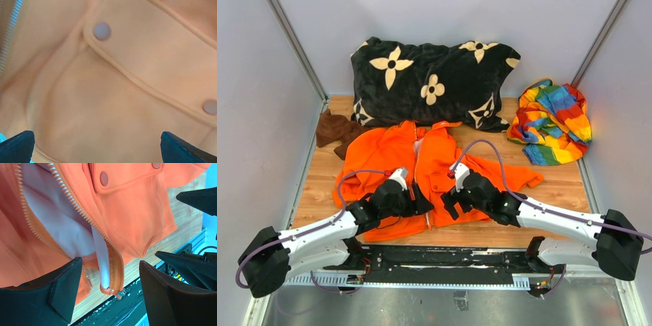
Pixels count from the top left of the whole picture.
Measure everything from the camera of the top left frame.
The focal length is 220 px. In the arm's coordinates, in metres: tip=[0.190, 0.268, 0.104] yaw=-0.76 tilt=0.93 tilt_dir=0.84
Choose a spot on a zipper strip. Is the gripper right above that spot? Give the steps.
Zipper strip: pixel (3, 59)
Where the gripper would land: (99, 134)
Error right in the image ≈ -0.091 m
Error up in the image ≈ 0.068 m
Image right, in the arm's axes = (cos(yaw), sin(yaw)) = (cos(-0.76), sin(-0.76)) = (0.725, -0.689)
Image up, in the arm's axes = (-sin(yaw), cos(yaw)) = (0.689, 0.725)
Move = error right * image right + error up * image up = -0.091 * (0.725, -0.689) + 0.068 * (0.689, 0.725) = (-0.019, 0.112) m
Target = tip + move = (0.190, 0.268) + (-0.019, 0.112) = (0.171, 0.380) m
Length of the move = sqrt((-0.019)^2 + 0.112^2) = 0.114 m
Lined up (within 0.02 m)? 0.114 >= 0.02, so no
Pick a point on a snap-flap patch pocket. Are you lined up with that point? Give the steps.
Snap-flap patch pocket: pixel (162, 88)
Where the gripper would land: (99, 134)
Error right in the image ≈ 0.058 m
Error up in the image ≈ 0.042 m
Image right, in the arm's axes = (cos(yaw), sin(yaw)) = (cos(-0.76), sin(-0.76)) = (0.725, -0.689)
Image up, in the arm's axes = (-sin(yaw), cos(yaw)) = (0.689, 0.725)
Move = error right * image right + error up * image up = 0.058 * (0.725, -0.689) + 0.042 * (0.689, 0.725) = (0.071, -0.010) m
Target = tip + move = (0.190, 0.268) + (0.071, -0.010) = (0.261, 0.258) m
Length of the move = sqrt(0.071^2 + (-0.010)^2) = 0.072 m
Lined up (within 0.02 m)? 0.072 >= 0.02, so no
